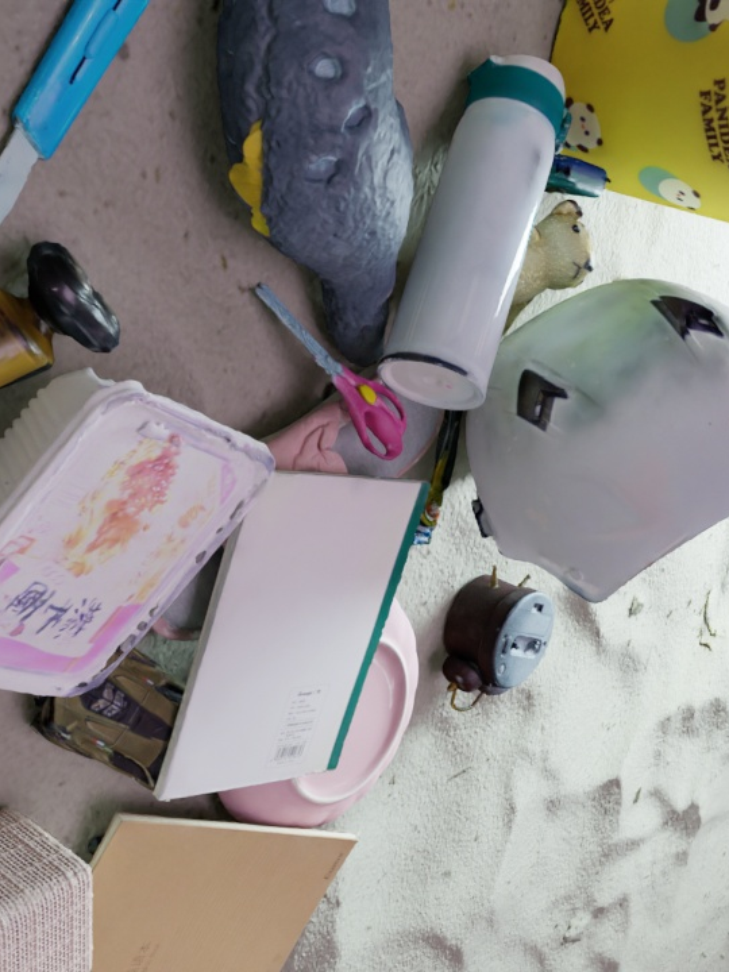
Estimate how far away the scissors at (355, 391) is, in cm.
73.0
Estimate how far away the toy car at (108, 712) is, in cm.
72.8
